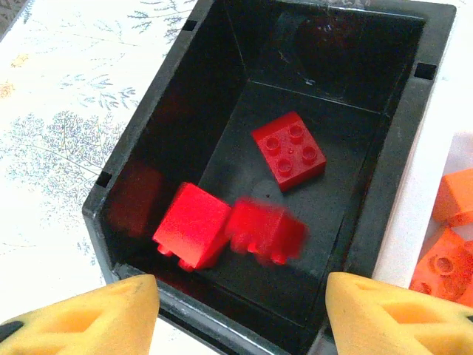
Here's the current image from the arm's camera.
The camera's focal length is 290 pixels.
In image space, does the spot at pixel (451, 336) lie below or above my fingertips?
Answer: Below
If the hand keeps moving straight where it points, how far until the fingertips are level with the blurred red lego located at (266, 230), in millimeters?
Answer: 54 millimeters
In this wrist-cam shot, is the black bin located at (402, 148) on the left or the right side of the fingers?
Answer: Right
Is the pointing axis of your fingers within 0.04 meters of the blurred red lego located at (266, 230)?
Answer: Yes
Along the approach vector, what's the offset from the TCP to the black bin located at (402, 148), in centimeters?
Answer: 3.1 centimeters
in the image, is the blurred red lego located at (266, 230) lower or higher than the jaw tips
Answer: Higher
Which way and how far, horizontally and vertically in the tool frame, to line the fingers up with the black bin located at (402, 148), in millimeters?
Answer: Right 60 millimeters, up 37 millimeters
